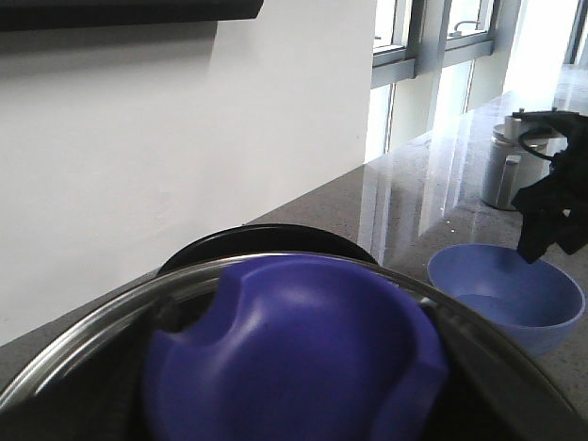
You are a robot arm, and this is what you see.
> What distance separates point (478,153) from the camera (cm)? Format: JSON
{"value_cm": 99.9}
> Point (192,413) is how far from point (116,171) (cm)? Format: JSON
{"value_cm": 47.0}
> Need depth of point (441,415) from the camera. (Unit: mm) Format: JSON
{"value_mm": 97}
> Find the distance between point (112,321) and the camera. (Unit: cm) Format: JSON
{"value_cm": 9.4}
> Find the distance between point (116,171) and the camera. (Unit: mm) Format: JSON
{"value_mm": 509}
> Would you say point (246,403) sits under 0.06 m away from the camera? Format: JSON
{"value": false}
